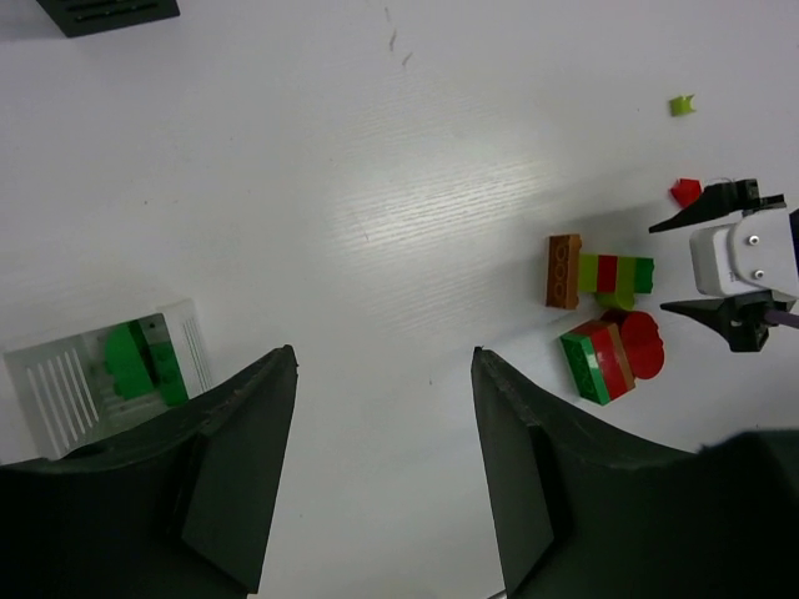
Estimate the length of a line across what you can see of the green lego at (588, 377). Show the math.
Real span ≈ 6.5 cm
Opposite edges: (573, 333), (597, 402)
Apparent span = √((597 - 573)² + (402 - 333)²) = 73 px
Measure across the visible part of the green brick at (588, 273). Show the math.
Real span ≈ 3.0 cm
Opposite edges: (588, 255), (588, 291)
Apparent span = 291 - 255 = 36 px
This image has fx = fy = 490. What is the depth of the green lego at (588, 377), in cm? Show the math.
Distance from the camera = focal length · real span / apparent span = 490 · 6.5 / 73 = 43.6 cm
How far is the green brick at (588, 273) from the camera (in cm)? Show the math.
Distance from the camera = focal length · real span / apparent span = 490 · 3.0 / 36 = 40.8 cm
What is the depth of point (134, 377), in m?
0.316
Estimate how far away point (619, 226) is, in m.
0.452
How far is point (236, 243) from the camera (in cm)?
35.8
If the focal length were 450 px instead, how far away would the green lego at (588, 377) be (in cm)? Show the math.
Distance from the camera = focal length · real span / apparent span = 450 · 6.5 / 73 = 40.1 cm
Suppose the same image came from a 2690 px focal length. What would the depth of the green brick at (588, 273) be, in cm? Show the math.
Distance from the camera = focal length · real span / apparent span = 2690 · 3.0 / 36 = 224.2 cm
